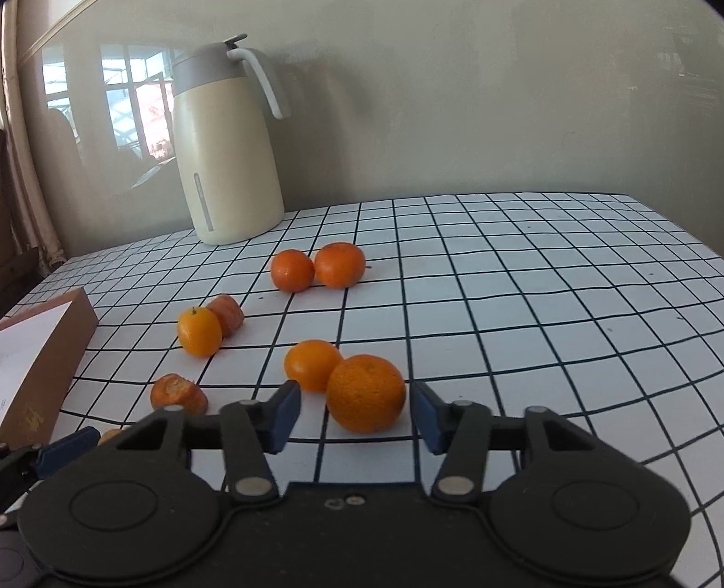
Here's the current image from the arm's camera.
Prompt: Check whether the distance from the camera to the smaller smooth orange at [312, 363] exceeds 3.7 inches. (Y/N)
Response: Y

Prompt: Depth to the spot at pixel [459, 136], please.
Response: 18.8 inches

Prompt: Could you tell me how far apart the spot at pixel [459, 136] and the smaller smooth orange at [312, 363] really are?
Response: 17.5 inches

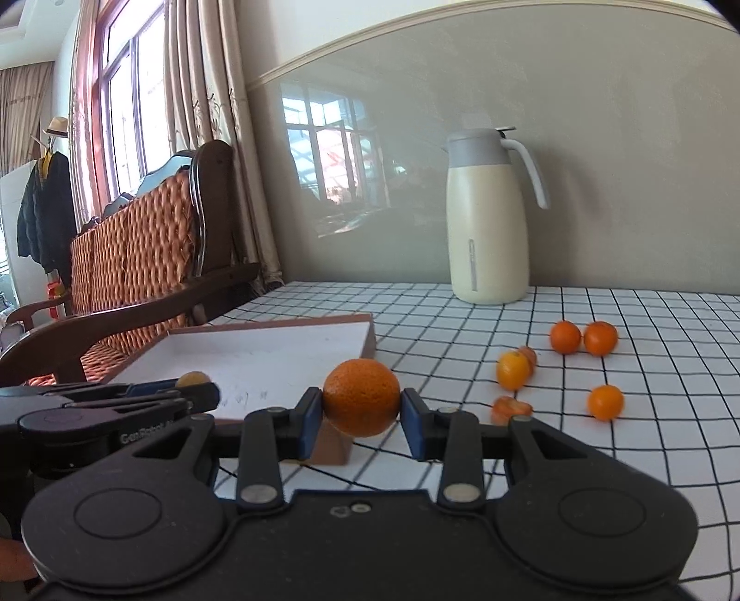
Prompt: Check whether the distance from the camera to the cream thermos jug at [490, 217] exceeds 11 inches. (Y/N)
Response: Y

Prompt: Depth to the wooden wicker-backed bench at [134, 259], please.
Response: 36.9 inches

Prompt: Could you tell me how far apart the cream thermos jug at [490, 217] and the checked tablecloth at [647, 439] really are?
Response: 14.8 inches

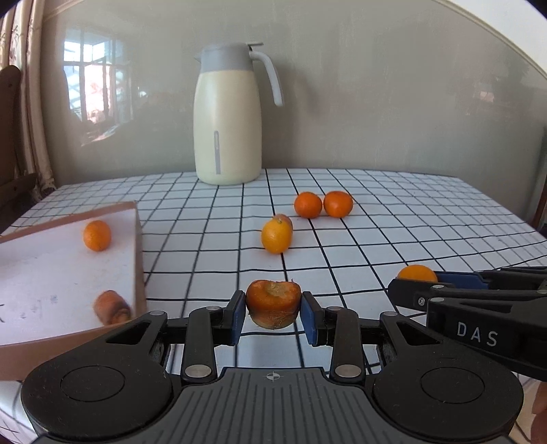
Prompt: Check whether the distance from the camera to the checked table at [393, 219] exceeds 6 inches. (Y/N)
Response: Y

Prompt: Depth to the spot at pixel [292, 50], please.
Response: 18.4 inches

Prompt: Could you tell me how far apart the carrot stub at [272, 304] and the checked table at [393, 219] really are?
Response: 11.9 inches

